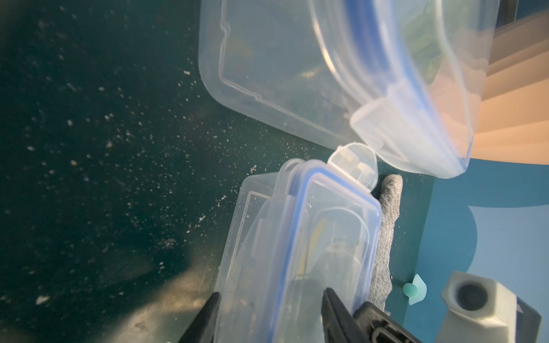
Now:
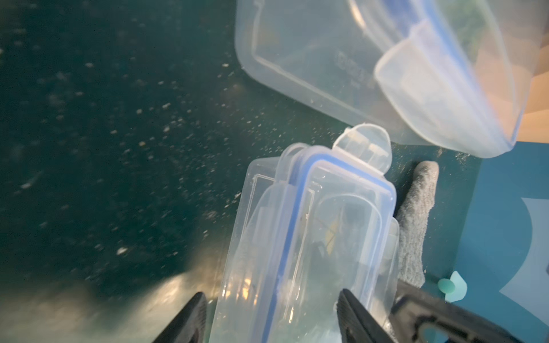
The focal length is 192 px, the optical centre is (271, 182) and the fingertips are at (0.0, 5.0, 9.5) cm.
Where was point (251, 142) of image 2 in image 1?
[217, 159]
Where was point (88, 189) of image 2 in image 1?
out of view
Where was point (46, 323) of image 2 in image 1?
out of view
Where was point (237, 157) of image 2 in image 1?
[201, 177]
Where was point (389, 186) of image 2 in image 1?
[375, 202]
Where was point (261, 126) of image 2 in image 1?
[230, 141]
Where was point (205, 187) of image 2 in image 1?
[161, 211]
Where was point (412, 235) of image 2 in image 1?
[381, 246]
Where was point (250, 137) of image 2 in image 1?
[216, 153]
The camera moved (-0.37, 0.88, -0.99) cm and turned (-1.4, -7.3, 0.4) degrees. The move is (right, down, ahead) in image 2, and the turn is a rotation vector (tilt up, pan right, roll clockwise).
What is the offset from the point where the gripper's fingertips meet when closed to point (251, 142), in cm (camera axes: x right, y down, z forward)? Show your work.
In image 1: (217, 159)
Lens distortion: small, but non-square pixels can throw off triangulation
Depth by eye ≈ 12.0 cm
Right of the camera = (x - centre x) × depth / focal length = (251 - 271) × 12.0 / 192 = -1.2 cm
Down from the camera = (y - centre y) × depth / focal length = (142 - 182) × 12.0 / 192 = -2.5 cm
From the fingertips = (right, down, depth) - fingertips = (-1.2, -2.5, 12.0) - (0.0, 5.0, 9.5) = (-1.2, -7.5, 2.5) cm
Between the fingers? no
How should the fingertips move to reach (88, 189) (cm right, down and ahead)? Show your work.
In image 1: out of view, so can't triangulate
Depth by eye ≈ 8.1 cm
Right of the camera = (x - centre x) × depth / focal length = (88 - 271) × 8.1 / 192 = -7.7 cm
Down from the camera = (y - centre y) × depth / focal length = (189 - 182) × 8.1 / 192 = 0.3 cm
From the fingertips = (right, down, depth) - fingertips = (-7.7, 0.3, 8.1) - (0.0, 5.0, 9.5) = (-7.7, -4.7, -1.4) cm
Between the fingers? no
